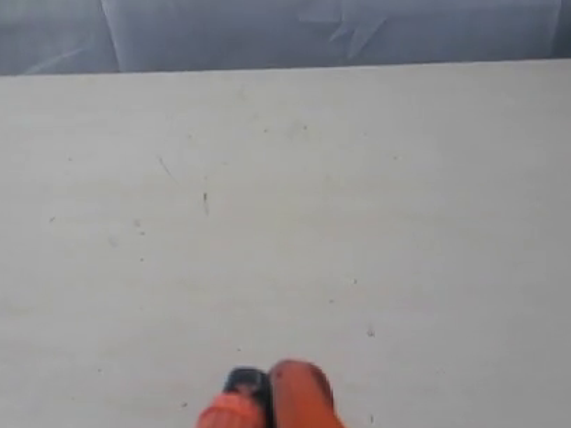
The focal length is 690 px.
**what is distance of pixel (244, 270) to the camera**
About 507mm

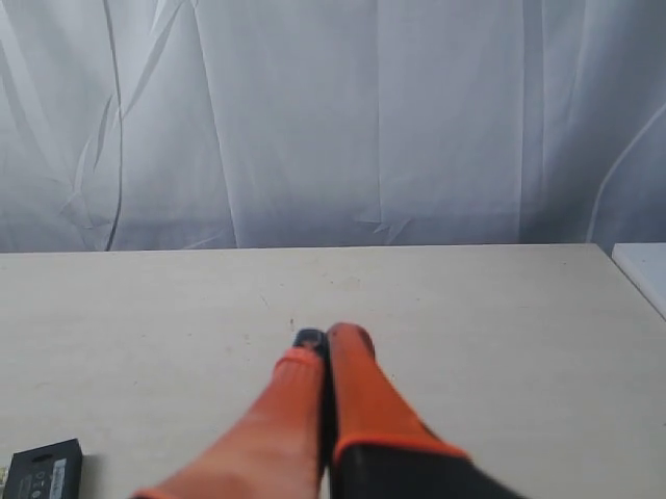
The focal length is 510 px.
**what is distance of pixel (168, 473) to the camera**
About 452mm

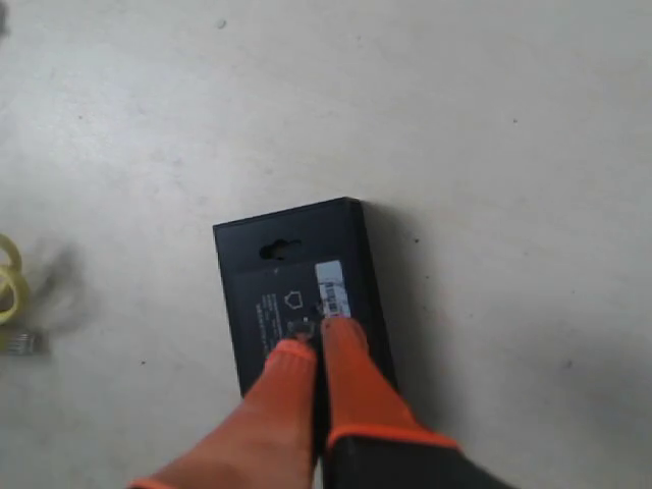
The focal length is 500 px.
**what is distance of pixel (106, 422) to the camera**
About 224mm

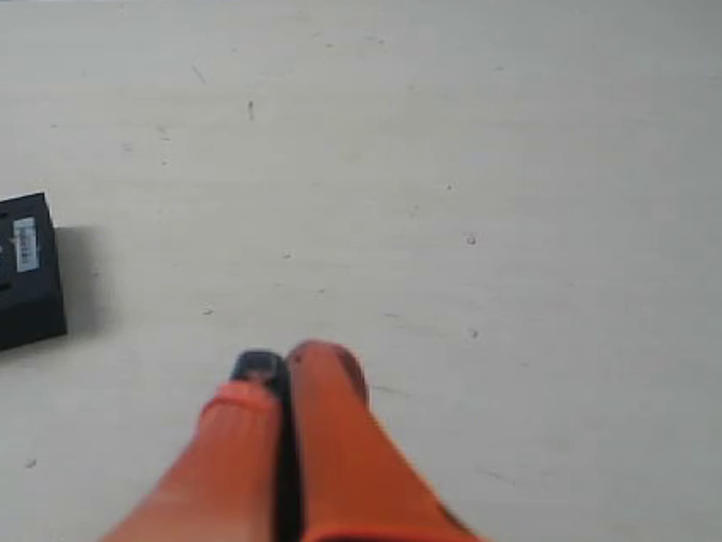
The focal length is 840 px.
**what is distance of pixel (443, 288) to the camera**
About 391mm

